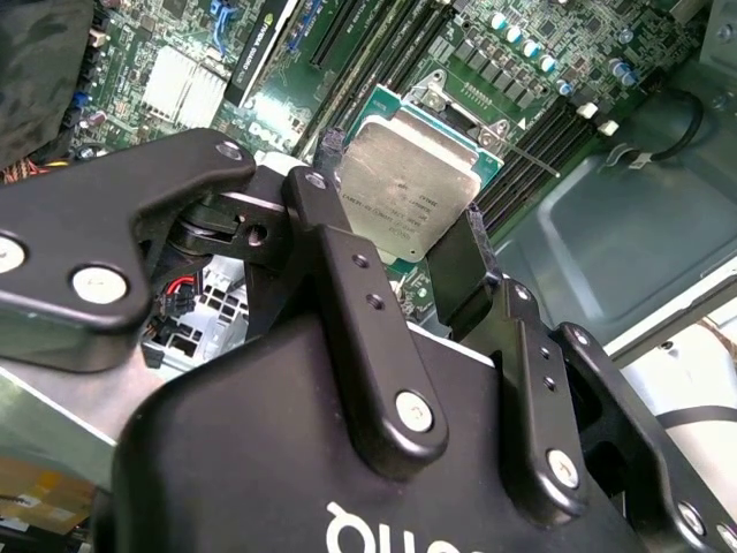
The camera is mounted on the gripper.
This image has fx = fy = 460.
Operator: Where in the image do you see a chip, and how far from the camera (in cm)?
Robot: (412, 189), 14 centimeters
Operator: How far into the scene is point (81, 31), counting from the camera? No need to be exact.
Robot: ~25 centimeters.
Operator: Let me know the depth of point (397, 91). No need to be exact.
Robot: ~29 centimeters.
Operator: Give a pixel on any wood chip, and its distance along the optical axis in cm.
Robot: This photo doesn't show any wood chip.
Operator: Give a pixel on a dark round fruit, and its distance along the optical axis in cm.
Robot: I don't see the dark round fruit anywhere in the frame.
